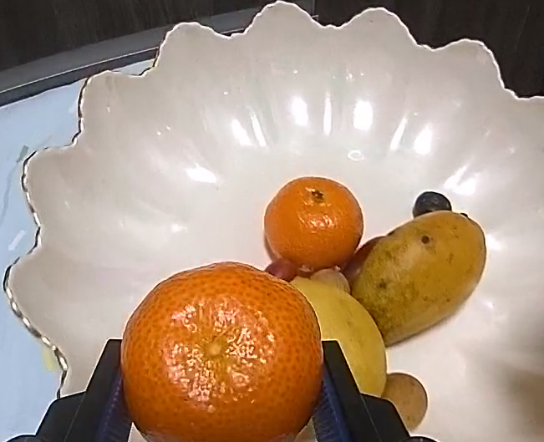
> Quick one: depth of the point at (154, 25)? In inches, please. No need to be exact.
19
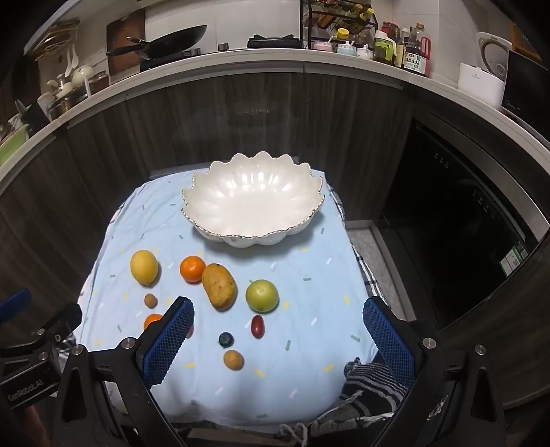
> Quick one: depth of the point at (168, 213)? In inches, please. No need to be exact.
18
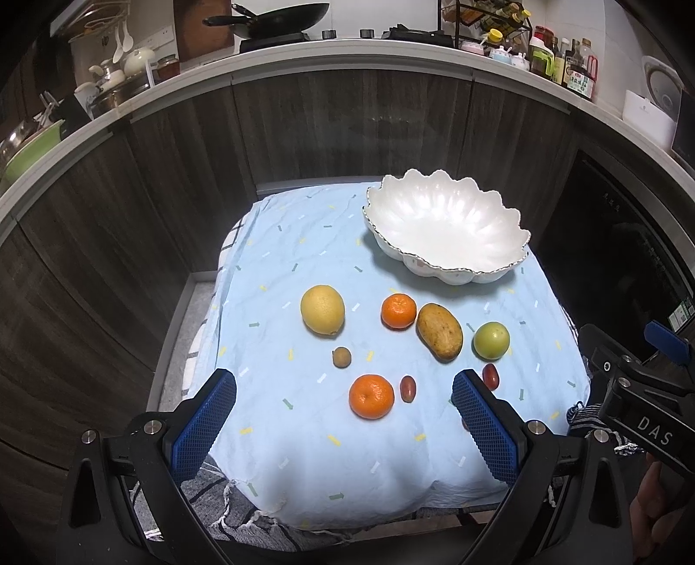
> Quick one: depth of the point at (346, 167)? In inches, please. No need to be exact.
26
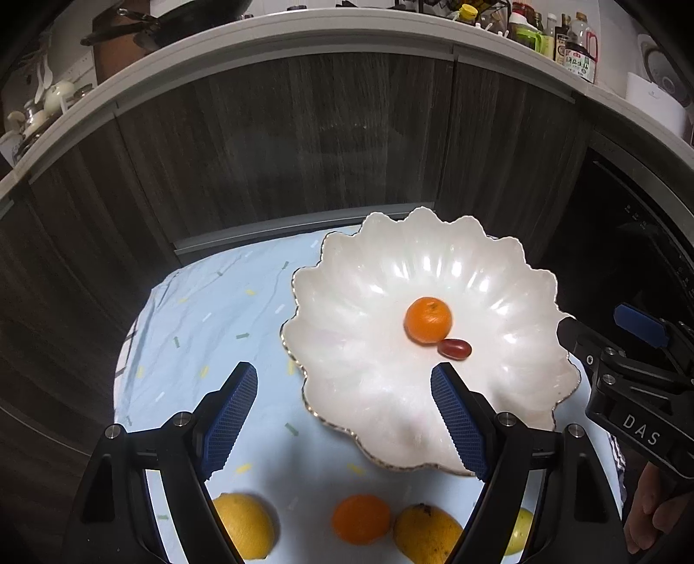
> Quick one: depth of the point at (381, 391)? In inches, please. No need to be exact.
9
